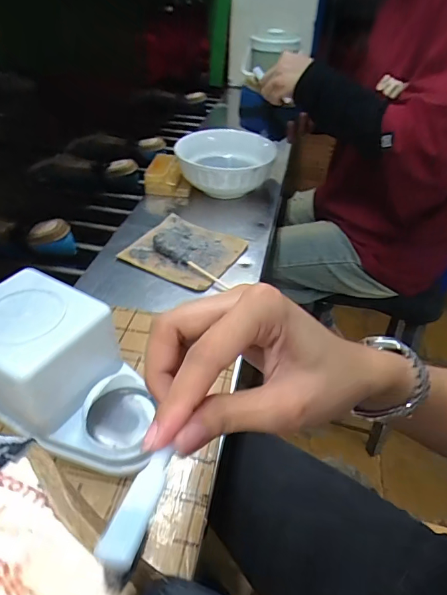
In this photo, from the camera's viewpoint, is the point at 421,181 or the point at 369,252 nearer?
the point at 421,181

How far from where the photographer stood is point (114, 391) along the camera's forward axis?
373 millimetres

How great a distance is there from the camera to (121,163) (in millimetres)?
837

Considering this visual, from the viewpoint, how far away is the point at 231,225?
686mm

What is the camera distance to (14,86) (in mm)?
1389

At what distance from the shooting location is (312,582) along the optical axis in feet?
1.370

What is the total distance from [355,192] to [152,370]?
2.155 feet

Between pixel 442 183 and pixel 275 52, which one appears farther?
pixel 275 52

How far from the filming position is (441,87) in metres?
0.528

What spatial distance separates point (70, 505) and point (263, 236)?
1.766 feet

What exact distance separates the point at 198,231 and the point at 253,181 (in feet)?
0.480

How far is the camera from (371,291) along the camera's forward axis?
2.795ft

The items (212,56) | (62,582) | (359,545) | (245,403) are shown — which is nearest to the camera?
(62,582)

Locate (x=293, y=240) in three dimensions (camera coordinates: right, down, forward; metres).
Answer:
(0.143, -0.117, 0.839)

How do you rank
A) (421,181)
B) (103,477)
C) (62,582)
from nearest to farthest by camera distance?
(62,582) → (103,477) → (421,181)

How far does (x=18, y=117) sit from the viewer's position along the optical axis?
1.488 metres

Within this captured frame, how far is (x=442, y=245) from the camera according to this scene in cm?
76.9

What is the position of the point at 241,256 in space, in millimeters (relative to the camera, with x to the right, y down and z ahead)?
(26, -61, 609)

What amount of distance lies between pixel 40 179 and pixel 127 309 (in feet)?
1.751

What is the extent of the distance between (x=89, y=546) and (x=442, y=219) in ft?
2.456

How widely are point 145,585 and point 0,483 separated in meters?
0.073

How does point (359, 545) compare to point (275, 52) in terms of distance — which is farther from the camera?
point (275, 52)

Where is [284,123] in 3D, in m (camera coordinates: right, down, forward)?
(0.118, -0.340, 0.802)
